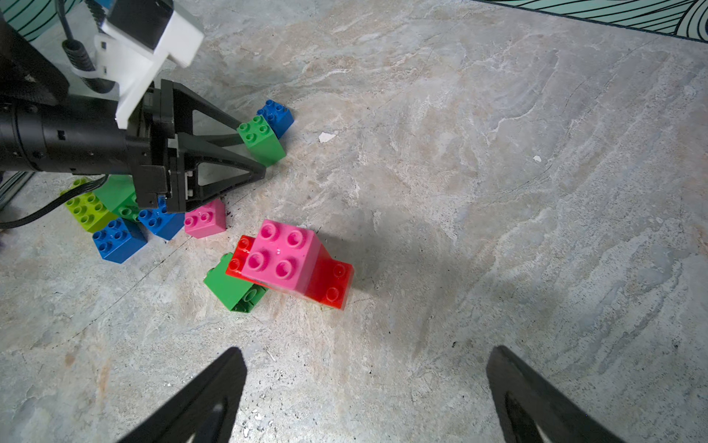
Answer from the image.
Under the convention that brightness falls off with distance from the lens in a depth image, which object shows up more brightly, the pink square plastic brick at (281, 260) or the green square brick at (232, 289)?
the pink square plastic brick

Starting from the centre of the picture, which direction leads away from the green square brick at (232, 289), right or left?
right

